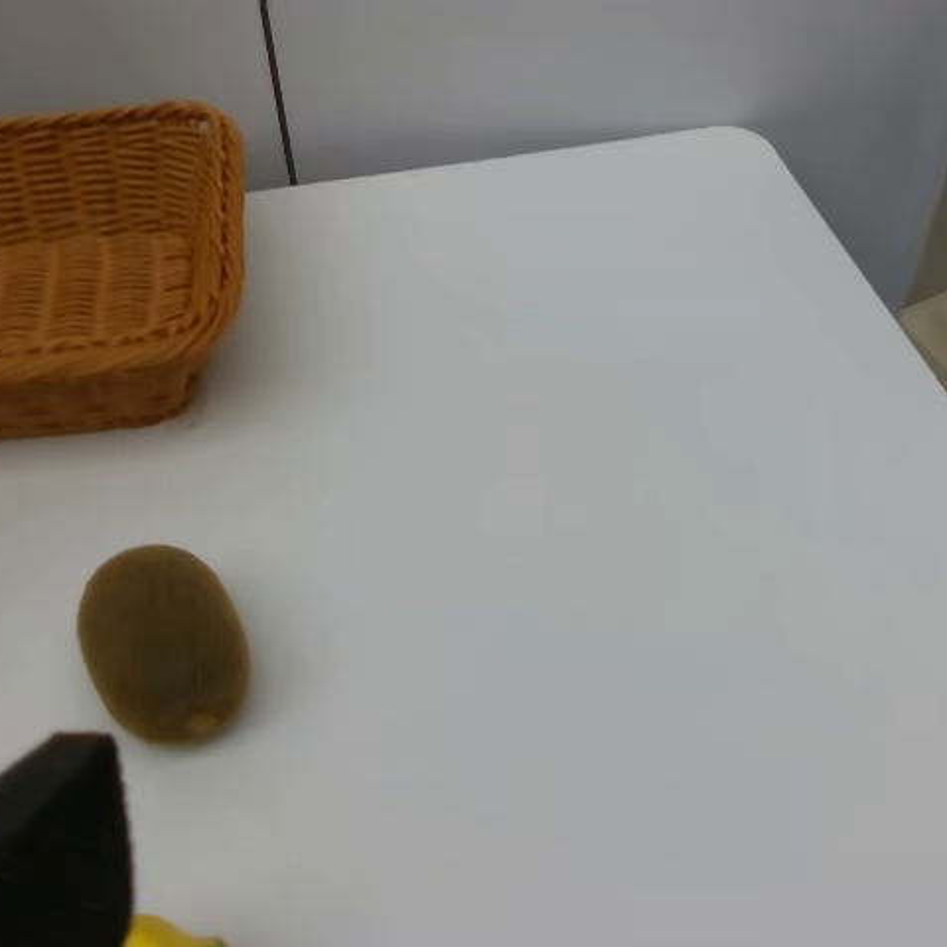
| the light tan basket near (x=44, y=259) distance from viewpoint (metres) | 0.584 |
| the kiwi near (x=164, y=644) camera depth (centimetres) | 39.4 |
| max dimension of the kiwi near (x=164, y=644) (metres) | 0.071 |
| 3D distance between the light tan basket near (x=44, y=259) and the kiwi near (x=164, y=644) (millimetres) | 272 |
